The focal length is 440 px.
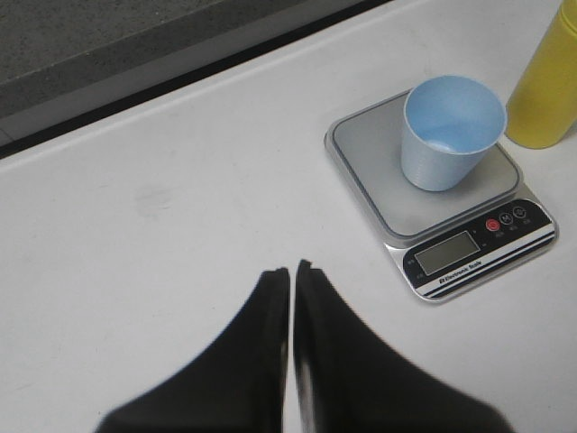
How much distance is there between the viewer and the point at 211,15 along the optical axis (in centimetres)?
46.4

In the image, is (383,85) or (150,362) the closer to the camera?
(150,362)

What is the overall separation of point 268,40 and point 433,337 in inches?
15.13

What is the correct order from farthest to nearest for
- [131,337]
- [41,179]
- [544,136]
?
1. [41,179]
2. [544,136]
3. [131,337]

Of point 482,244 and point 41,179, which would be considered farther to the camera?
point 41,179

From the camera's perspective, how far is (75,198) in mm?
476

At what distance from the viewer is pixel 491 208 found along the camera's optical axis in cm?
41.2

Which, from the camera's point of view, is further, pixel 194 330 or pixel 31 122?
pixel 31 122

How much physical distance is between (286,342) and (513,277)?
0.36 meters

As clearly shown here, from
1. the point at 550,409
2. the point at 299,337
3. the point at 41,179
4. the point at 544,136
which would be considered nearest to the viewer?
the point at 299,337

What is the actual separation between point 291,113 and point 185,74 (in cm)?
14.2

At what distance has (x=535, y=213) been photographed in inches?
16.02

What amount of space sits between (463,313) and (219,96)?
0.35 meters

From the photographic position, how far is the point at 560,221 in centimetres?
42.2

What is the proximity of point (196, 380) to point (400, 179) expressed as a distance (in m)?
0.37

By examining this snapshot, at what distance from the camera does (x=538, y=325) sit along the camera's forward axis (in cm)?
38.2

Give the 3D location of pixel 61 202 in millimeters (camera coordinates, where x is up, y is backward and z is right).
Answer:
(-6, -475, -242)

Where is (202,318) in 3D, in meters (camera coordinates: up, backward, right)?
(-0.112, -0.407, -0.080)

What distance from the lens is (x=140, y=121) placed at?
0.52 metres

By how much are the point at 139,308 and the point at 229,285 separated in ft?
0.28

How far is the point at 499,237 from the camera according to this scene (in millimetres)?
400

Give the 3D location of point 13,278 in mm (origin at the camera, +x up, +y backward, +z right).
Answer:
(-80, -439, -271)

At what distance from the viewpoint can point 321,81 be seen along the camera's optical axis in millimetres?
524
